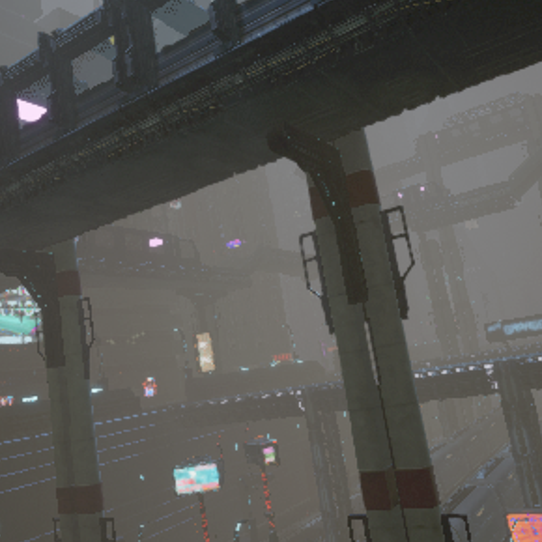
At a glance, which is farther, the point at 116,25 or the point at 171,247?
the point at 171,247

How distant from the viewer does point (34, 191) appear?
18863mm

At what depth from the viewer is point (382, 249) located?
18.3 m

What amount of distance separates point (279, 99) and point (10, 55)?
169ft

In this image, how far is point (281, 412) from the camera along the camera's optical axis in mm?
43973

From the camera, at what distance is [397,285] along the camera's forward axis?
18.2m

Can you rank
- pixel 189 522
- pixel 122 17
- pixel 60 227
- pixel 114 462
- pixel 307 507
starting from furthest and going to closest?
pixel 307 507 → pixel 189 522 → pixel 114 462 → pixel 60 227 → pixel 122 17

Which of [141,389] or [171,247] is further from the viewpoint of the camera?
[141,389]

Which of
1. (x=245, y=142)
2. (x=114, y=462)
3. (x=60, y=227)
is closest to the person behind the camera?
(x=245, y=142)

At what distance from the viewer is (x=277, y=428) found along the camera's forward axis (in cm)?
6201

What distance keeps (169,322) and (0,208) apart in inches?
1902

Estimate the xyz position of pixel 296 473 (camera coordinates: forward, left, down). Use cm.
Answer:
(6268, -254, 2108)

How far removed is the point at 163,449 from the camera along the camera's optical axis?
47.4m

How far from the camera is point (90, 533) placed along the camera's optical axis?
78.9ft

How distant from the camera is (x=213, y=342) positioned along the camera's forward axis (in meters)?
61.1

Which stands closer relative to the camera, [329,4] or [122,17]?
[329,4]

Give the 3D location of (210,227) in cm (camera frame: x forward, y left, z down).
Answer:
(7663, 792, -573)

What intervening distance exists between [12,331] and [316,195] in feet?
129

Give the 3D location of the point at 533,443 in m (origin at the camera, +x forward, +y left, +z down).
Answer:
(35.15, -15.22, 10.01)

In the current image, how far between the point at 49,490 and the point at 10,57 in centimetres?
4063

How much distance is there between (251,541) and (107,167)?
38360mm

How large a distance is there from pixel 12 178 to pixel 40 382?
3842cm

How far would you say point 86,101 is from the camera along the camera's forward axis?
1725 centimetres
